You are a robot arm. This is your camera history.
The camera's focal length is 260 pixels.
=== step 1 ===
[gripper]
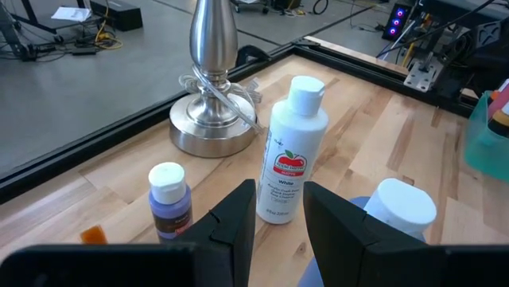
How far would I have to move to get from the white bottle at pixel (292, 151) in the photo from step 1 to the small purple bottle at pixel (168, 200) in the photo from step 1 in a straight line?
0.106 m
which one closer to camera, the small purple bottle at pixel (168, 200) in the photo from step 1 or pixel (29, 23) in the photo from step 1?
the small purple bottle at pixel (168, 200) in the photo from step 1
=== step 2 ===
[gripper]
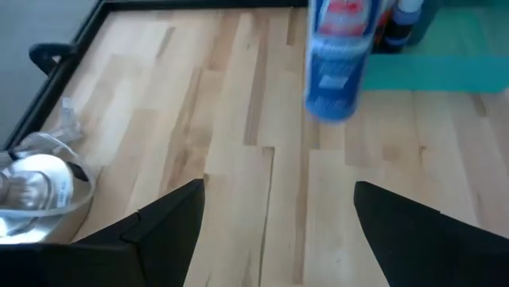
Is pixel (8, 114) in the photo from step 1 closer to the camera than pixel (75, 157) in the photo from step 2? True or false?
false
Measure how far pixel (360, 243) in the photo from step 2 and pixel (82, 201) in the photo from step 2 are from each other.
0.315 m
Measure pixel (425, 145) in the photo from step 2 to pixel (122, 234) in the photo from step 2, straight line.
0.347 m
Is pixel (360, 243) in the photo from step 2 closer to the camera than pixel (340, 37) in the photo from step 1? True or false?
true
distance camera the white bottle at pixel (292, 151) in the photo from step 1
0.217 m
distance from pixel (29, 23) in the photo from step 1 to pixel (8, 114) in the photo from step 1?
1.304 m
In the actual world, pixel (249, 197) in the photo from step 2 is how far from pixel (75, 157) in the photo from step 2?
0.236 m
